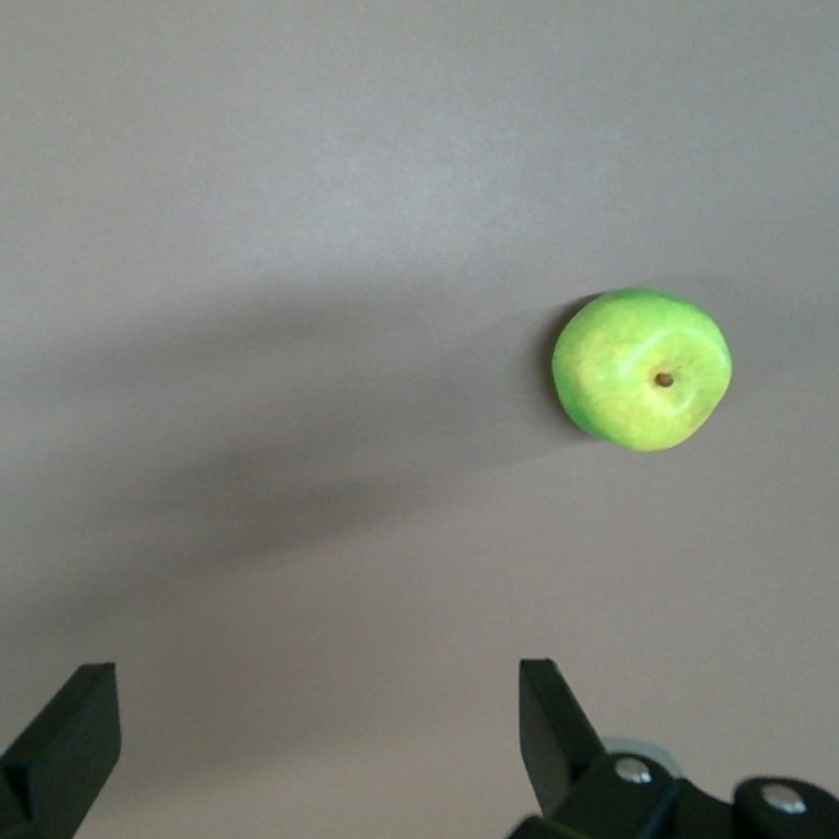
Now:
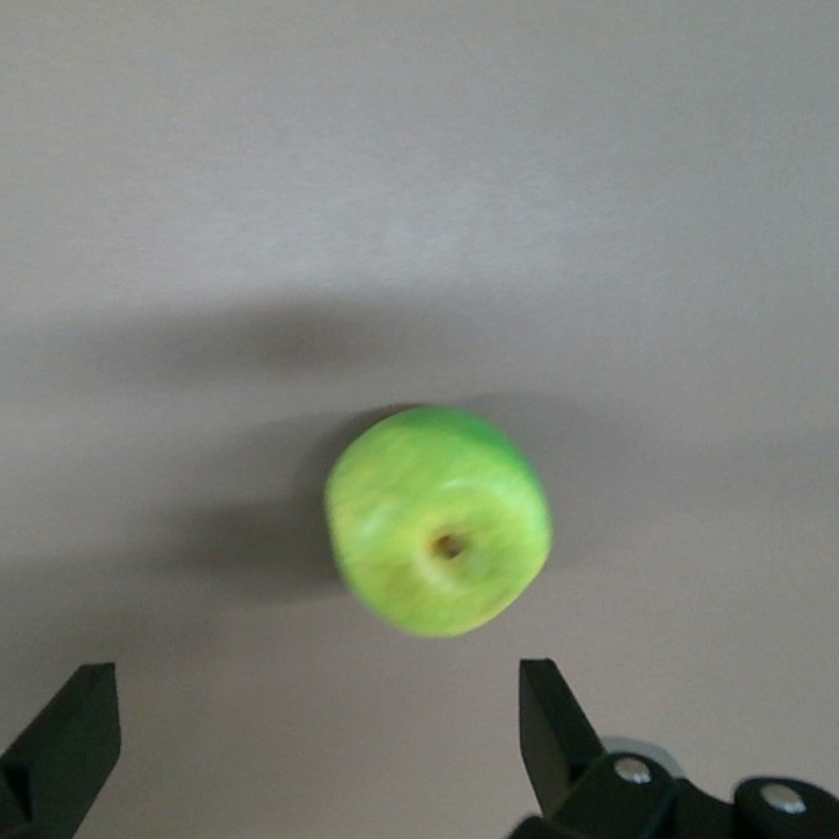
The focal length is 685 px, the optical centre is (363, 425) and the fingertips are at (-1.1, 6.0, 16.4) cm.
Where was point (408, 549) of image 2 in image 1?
[639, 383]
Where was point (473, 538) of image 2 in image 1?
[682, 370]
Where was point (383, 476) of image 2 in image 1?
[614, 334]
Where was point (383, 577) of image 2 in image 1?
[624, 405]
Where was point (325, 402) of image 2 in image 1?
[525, 304]
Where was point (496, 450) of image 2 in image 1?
[690, 305]
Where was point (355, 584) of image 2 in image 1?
[603, 414]
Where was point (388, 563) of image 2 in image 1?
[627, 395]
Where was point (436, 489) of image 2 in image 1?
[655, 336]
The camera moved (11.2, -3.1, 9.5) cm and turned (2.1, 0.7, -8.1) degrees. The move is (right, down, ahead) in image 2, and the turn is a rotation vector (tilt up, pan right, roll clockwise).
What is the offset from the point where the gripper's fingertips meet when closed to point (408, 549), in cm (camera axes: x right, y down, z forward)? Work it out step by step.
Match in image 1: (639, 383)
Lens distortion: small
Without the rotation = (639, 383) rotated by (-2.1, -0.7, 8.1) degrees = (631, 447)
Parallax in x = 631 - 408 = 223 px
Pixels from centre = 631 - 363 = 268 px
Depth = (focal length × move right - pixels from centre × move ahead) / parallax = (685 × 11.2 - 268 × 9.5) / 223 = (7672 - 2546) / 223 = 5126 / 223 = 23.0 cm
Right of the camera = (x - centre x) × depth / focal length = (408 - 363) × 23.0 / 685 = 1.5 cm
Down from the camera = (y - centre y) × depth / focal length = (549 - 425) × 23.0 / 685 = 4.2 cm
Offset = (right, down, depth) - fingertips = (1.5, 4.2, 23.0) - (-1.1, 6.0, 16.4) = (2.6, -1.8, 6.6) cm
Would closing now pinch that exact spot? no
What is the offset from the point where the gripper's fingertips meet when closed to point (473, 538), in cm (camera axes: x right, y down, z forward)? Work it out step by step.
Match in image 1: (682, 370)
Lens distortion: small
Without the rotation = (682, 370) rotated by (-2.1, -0.7, 8.1) degrees = (674, 440)
Parallax in x = 674 - 473 = 201 px
Pixels from centre = 674 - 363 = 311 px
Depth = (focal length × move right - pixels from centre × move ahead) / parallax = (685 × 11.2 - 311 × 9.5) / 201 = (7672 - 2954.5) / 201 = 4717.5 / 201 = 23.5 cm
Right of the camera = (x - centre x) × depth / focal length = (473 - 363) × 23.5 / 685 = 3.8 cm
Down from the camera = (y - centre y) × depth / focal length = (538 - 425) × 23.5 / 685 = 3.9 cm
Offset = (right, down, depth) - fingertips = (3.8, 3.9, 23.5) - (-1.1, 6.0, 16.4) = (4.9, -2.1, 7.1) cm
Would closing now pinch that exact spot? no
